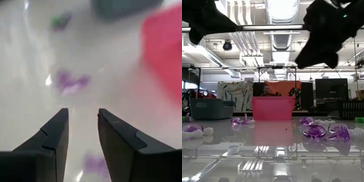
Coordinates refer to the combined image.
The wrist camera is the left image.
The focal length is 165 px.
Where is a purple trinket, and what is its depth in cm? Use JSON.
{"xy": [71, 81], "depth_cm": 27.7}
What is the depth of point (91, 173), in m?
0.204
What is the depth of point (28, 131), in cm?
25.1
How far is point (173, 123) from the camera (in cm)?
21.1
